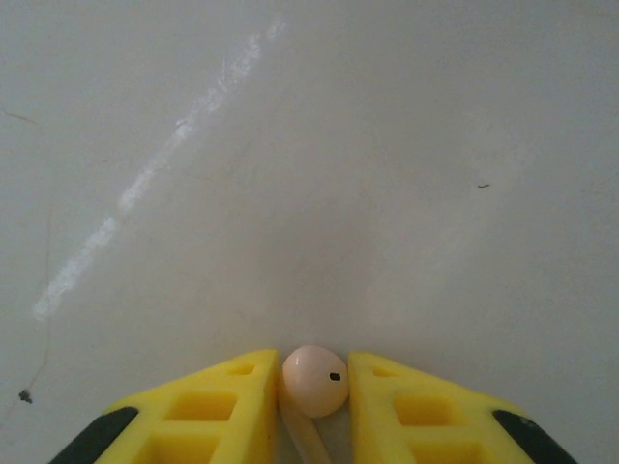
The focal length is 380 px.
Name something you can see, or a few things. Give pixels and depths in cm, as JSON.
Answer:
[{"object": "pale pink earbud", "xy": [314, 379], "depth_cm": 8.5}]

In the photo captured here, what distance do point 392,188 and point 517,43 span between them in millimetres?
50

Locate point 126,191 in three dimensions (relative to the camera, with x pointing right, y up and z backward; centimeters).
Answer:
(-4.7, 1.0, -9.7)

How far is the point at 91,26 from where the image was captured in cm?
10.0

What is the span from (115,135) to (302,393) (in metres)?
0.08

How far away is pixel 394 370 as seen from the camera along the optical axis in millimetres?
78

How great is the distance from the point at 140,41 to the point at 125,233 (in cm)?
5.1

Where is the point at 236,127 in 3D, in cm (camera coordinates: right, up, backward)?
(-1.8, 2.7, -9.8)

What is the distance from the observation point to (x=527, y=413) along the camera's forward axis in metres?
0.09

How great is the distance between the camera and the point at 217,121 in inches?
3.85

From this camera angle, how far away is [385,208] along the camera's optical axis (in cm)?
9.6

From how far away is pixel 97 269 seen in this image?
0.317 feet

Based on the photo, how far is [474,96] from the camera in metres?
0.10

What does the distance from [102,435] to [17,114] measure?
3.45 inches

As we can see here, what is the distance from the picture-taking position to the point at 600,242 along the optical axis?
0.10m
